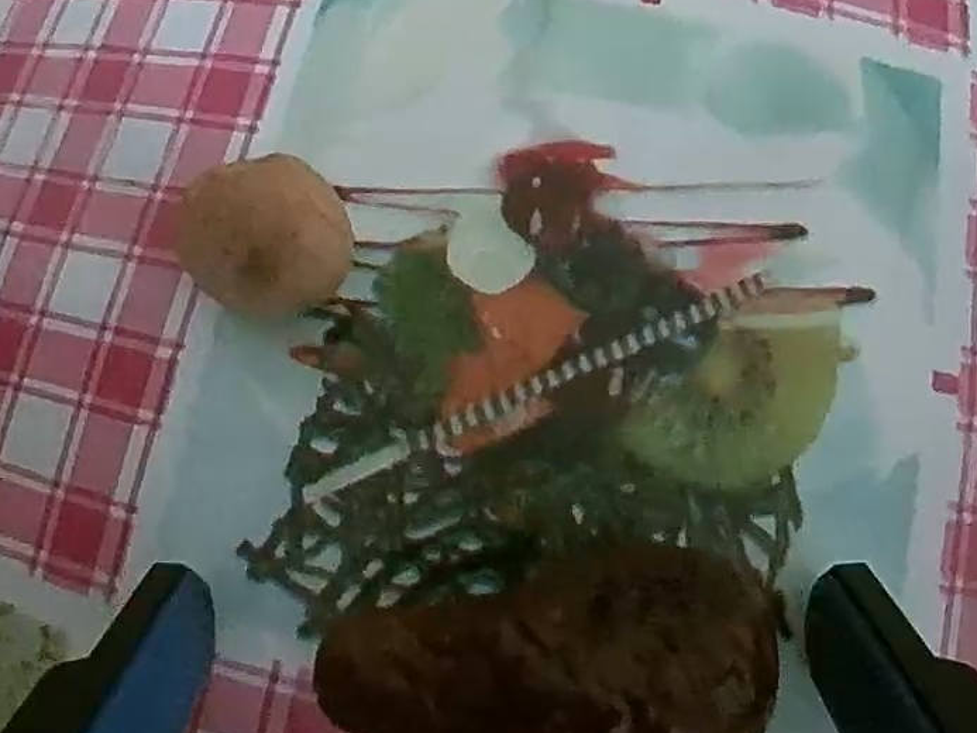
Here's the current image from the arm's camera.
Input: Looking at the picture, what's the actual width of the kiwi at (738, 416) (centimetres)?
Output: 2.2 cm
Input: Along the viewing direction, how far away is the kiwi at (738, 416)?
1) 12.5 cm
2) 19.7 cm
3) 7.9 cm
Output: 1) 12.5 cm
